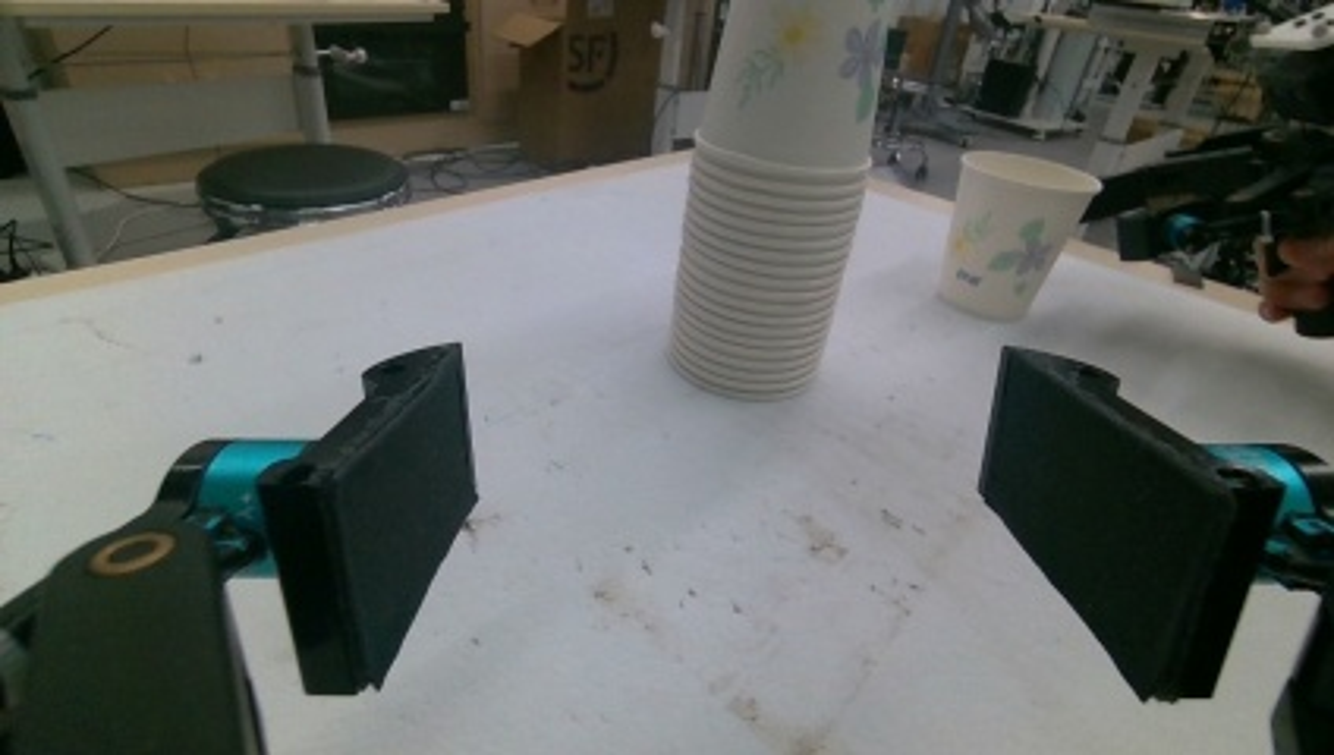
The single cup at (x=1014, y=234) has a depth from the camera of 0.365m.
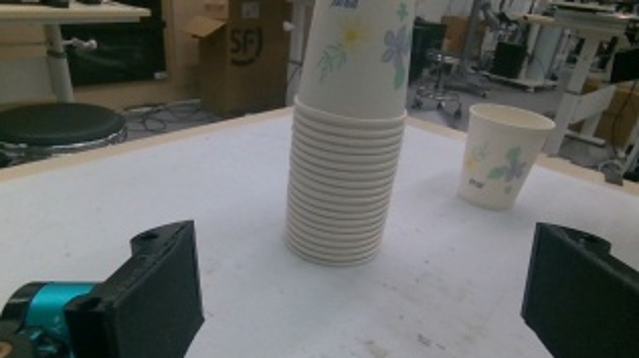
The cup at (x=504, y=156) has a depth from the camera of 0.374m.
